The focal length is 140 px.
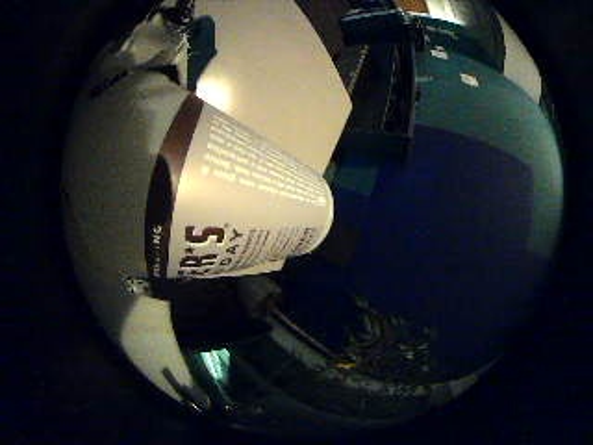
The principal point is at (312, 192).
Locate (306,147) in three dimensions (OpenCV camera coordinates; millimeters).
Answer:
(-26, -126, 458)

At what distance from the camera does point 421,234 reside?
3.347ft

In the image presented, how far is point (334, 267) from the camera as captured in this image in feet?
4.510

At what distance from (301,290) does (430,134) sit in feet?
7.820

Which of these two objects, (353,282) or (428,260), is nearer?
(428,260)

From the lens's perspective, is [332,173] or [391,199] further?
[332,173]

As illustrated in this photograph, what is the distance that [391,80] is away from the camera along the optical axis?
40.19 inches

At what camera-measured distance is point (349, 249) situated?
1.262 m

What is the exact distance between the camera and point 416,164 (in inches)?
46.72

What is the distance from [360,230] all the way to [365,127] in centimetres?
98.9

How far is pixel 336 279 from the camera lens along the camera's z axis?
52.26 inches

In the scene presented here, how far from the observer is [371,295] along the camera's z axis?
1.087 meters

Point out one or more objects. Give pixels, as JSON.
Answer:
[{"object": "white spray bottle", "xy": [239, 212]}]

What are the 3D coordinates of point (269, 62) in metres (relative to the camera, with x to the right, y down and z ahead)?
(-0.113, -0.308, 0.265)

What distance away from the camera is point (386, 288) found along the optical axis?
1.040 meters

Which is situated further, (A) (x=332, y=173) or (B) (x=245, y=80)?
(A) (x=332, y=173)

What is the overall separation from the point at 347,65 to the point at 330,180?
4.442 ft

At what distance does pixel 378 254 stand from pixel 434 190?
32.04 inches
